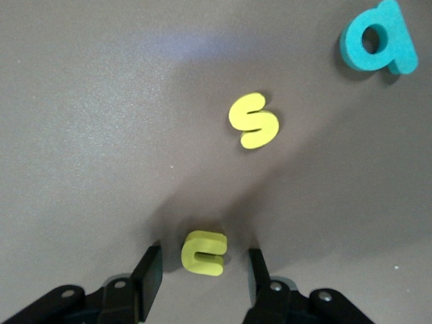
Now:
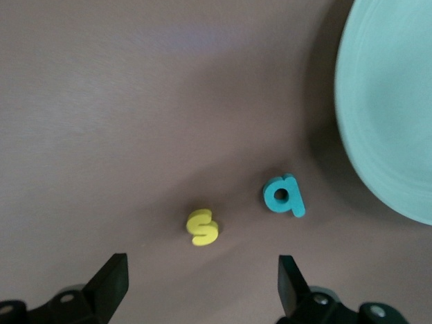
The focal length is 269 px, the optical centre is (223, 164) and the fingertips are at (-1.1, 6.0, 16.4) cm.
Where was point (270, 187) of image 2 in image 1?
[353, 26]
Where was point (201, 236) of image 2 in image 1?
[254, 132]
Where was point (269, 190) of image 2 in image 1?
[353, 31]
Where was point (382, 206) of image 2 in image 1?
out of view
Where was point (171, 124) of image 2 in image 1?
out of view
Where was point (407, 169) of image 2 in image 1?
out of view
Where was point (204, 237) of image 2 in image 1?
[259, 133]
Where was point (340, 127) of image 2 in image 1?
out of view
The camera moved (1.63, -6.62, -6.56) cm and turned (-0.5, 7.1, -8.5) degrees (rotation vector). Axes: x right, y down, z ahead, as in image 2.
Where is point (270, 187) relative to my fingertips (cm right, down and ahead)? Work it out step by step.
Match in image 1: (353, 26)
Lens distortion: small
Without the rotation = (353, 26) rotated by (0.5, -7.1, 8.5) degrees = (332, 48)
Disparity in y = 48 - 187 = -139 px
Pixels from centre = 48 - 164 = -116 px
Depth = (focal length · move down - pixels from centre · move ahead) / disparity = (269 · (-6.62) - (-116) · (-6.56)) / (-139) = (-1780.78 - 760.96) / (-139) = -2541.74 / (-139) = 18.3 cm
Right of the camera = (x - centre x) · depth / focal length = (270 - 223) · 18.3 / 269 = 3.2 cm
Down from the camera = (y - centre y) · depth / focal length = (187 - 164) · 18.3 / 269 = 1.6 cm
Offset = (right, down, depth) - fingertips = (3.2, 1.6, 18.3) - (-1.1, 6.0, 16.4) = (4.3, -4.4, 1.9) cm
If I closed now, would that point be between the fingertips? no
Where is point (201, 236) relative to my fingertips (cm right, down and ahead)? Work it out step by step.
Match in image 1: (254, 132)
Lens distortion: small
Without the rotation = (254, 132) rotated by (0.5, -7.1, 8.5) degrees = (225, 132)
Disparity in y = 132 - 236 = -104 px
Pixels from centre = 132 - 164 = -32 px
Depth = (focal length · move down - pixels from centre · move ahead) / disparity = (269 · (-6.62) - (-32) · (-6.56)) / (-104) = (-1780.78 - 209.92) / (-104) = -1990.7 / (-104) = 19.1 cm
Right of the camera = (x - centre x) · depth / focal length = (201 - 223) · 19.1 / 269 = -1.6 cm
Down from the camera = (y - centre y) · depth / focal length = (236 - 164) · 19.1 / 269 = 5.1 cm
Offset = (right, down, depth) - fingertips = (-1.6, 5.1, 19.1) - (-1.1, 6.0, 16.4) = (-0.5, -0.9, 2.7) cm
If I closed now, would that point be between the fingertips? no
